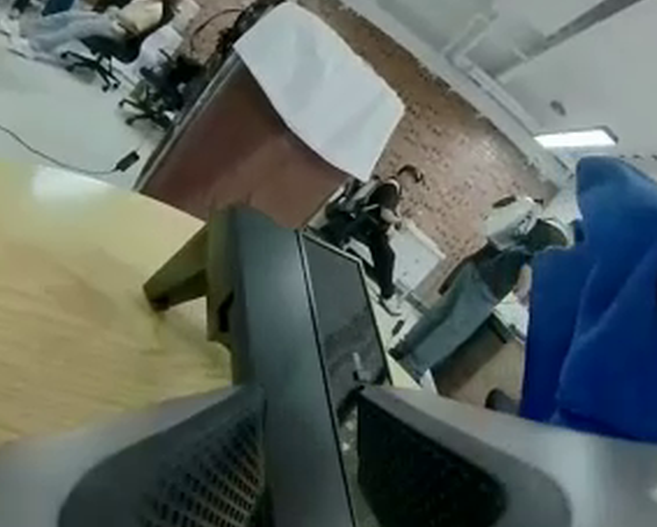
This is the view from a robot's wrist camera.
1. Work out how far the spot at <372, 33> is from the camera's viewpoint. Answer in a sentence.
I'd say 3.693 metres.
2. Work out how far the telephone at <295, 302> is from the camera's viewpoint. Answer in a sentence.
I'd say 0.169 metres.
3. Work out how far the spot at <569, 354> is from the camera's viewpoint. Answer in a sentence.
I'd say 0.118 metres.
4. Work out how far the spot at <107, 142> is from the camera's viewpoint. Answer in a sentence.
I'd say 1.987 metres.
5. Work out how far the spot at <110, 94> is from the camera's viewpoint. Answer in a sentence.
I'd say 2.673 metres.
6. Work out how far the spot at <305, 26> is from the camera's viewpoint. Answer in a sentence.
I'd say 0.655 metres.
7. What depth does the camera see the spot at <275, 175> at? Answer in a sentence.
The depth is 0.835 metres.
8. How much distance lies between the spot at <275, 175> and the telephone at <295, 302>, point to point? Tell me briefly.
0.716 metres or so.
